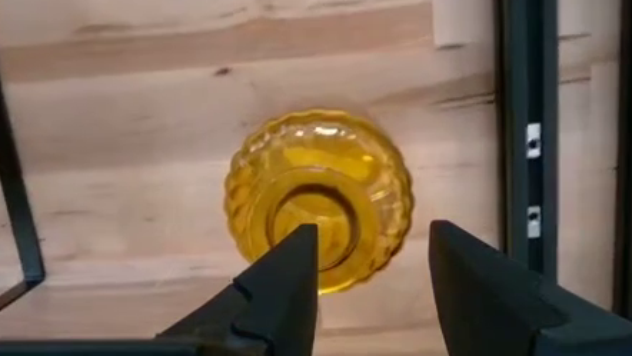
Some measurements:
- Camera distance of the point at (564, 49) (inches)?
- 8 inches
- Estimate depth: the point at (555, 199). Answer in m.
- 0.20 meters
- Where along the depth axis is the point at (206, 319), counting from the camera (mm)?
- 64 millimeters
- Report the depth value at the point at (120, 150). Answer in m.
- 0.22 meters
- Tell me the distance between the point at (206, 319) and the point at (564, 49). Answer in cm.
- 20 centimeters
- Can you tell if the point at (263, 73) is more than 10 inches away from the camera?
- No
